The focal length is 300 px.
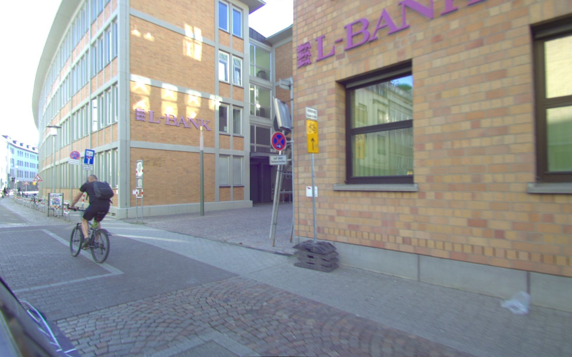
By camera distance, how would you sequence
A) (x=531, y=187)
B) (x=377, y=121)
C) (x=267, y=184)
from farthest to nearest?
(x=267, y=184)
(x=377, y=121)
(x=531, y=187)

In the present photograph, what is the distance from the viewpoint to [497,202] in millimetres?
4047

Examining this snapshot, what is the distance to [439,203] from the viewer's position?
4.52 meters

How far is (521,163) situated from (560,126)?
0.86 metres

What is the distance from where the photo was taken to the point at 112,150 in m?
15.0

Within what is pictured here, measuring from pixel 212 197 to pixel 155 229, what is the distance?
6.69m

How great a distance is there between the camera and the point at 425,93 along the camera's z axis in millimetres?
4687

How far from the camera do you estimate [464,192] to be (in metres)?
4.29

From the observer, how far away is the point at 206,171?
1771 centimetres

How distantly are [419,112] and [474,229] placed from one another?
6.20 ft

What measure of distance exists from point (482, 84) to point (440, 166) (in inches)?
48.9

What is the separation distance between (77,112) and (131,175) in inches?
380

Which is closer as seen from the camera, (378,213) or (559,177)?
(559,177)

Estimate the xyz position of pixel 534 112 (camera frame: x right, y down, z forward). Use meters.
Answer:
(3.21, -0.80, 3.77)

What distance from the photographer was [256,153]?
24.4 meters

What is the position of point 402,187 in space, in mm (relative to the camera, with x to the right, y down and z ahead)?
(1978, 158, 4859)

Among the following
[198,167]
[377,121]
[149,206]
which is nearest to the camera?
[377,121]

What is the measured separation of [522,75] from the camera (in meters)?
3.83

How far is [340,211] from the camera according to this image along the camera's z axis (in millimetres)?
5775

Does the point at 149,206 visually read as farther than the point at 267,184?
No

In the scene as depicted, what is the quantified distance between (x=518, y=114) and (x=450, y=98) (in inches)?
34.1

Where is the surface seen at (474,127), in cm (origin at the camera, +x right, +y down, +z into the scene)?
(277, -70, 425)

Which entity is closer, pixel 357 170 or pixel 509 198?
pixel 509 198
